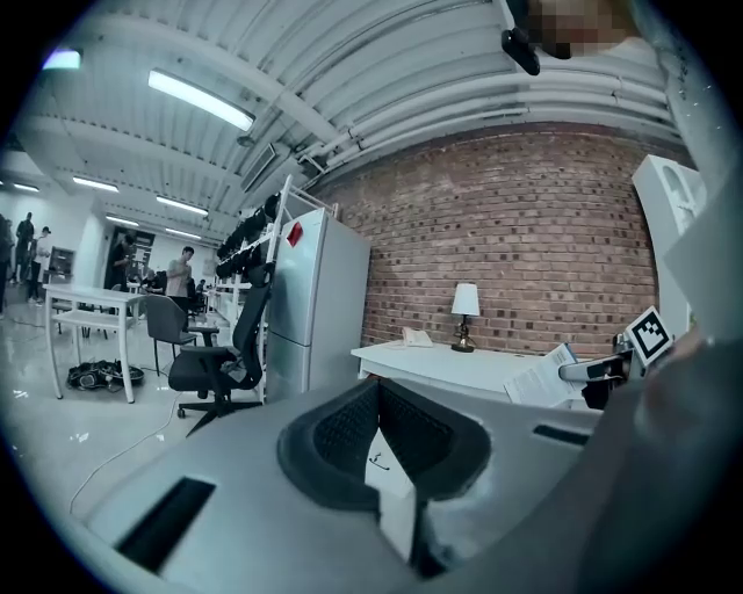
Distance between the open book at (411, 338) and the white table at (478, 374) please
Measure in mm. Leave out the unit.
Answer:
439
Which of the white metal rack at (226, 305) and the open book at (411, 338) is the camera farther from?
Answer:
white metal rack
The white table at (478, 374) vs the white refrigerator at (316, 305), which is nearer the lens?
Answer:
white table
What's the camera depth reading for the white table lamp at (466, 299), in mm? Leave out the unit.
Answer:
898
